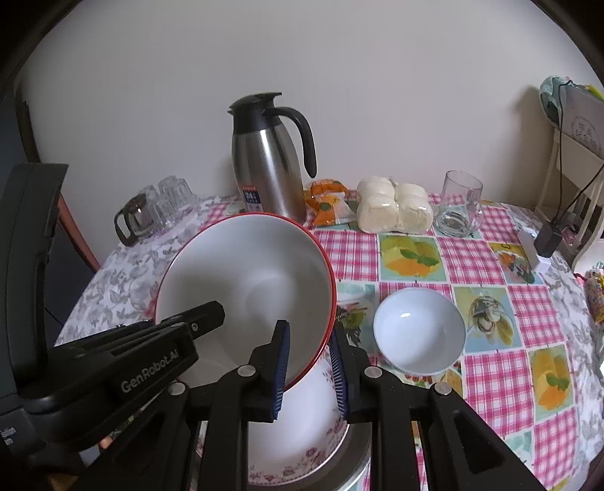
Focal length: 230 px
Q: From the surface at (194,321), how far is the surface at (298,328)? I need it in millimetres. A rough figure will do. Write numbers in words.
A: sixty-eight millimetres
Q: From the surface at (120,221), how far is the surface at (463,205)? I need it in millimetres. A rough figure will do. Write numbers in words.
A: eight hundred twenty-nine millimetres
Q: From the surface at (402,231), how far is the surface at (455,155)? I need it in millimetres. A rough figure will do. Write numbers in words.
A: two hundred eighty-six millimetres
